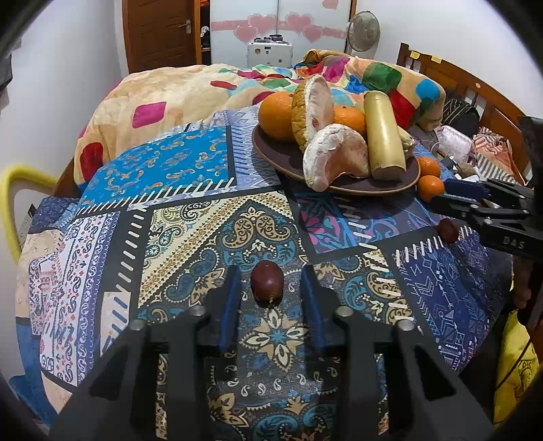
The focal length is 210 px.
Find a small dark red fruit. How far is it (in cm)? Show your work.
Location: (266, 276)
Opposite edges: (267, 260), (267, 303)
Size in pixels = 303 − 260 = 43 px
Actual size ≈ 2.5 cm
Distance = focal length × actual size / size in pixels = 210 × 2.5 / 43 = 12.2 cm
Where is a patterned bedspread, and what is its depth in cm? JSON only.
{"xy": [155, 233], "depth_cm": 14.7}
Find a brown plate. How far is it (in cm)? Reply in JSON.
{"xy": [283, 156], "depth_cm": 20.4}
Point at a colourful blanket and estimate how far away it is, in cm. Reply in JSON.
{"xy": [149, 103], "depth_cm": 41.8}
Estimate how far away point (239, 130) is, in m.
0.258
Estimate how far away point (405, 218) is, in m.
0.161
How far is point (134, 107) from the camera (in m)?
0.410
